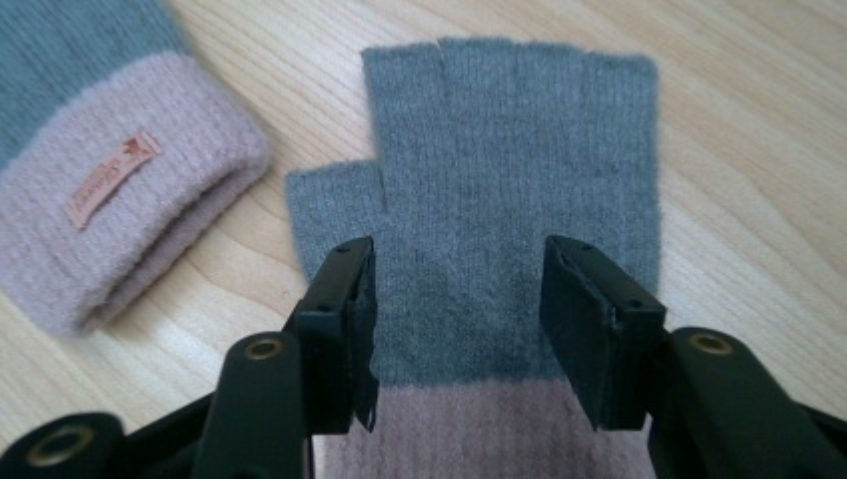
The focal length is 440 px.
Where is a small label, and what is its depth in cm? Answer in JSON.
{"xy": [138, 148], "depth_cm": 12.3}
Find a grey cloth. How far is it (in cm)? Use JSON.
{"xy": [516, 124], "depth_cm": 14.0}
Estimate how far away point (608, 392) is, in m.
0.071
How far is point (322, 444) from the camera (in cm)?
11.9
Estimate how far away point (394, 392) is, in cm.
12.3
